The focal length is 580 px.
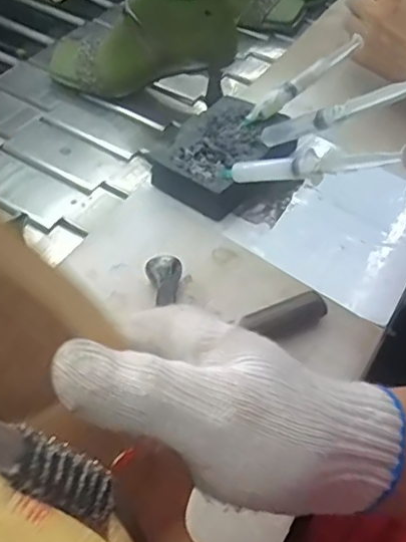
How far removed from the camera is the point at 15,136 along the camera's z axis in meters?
0.66

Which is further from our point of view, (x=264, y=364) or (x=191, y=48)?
(x=191, y=48)

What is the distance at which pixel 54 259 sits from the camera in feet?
1.81

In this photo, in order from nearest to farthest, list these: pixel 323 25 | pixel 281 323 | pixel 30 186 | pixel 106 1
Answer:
pixel 281 323, pixel 30 186, pixel 323 25, pixel 106 1

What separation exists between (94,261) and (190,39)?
31.8 centimetres

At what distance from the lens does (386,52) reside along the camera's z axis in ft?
1.90

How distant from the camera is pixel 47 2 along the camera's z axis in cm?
83.7

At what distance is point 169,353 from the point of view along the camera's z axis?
0.23 metres

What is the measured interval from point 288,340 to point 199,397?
0.766 ft

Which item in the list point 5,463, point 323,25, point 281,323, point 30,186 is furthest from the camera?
point 323,25

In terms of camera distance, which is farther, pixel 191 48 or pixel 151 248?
pixel 191 48

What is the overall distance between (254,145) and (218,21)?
0.680ft

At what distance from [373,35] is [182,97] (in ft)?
0.80

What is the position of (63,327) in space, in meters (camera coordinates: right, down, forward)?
(-0.051, 0.021, 0.216)

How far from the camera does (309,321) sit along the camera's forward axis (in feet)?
1.41

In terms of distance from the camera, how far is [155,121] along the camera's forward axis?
2.254 ft

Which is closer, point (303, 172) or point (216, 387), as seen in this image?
point (216, 387)

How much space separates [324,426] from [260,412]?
0.03m

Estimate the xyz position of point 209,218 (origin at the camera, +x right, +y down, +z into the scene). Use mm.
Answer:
(6, -46, 506)

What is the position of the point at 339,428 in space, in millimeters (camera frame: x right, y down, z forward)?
(55, 63, 228)

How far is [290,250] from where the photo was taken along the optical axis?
486 mm

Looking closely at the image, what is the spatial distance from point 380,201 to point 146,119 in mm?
303

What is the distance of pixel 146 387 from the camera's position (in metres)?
0.20
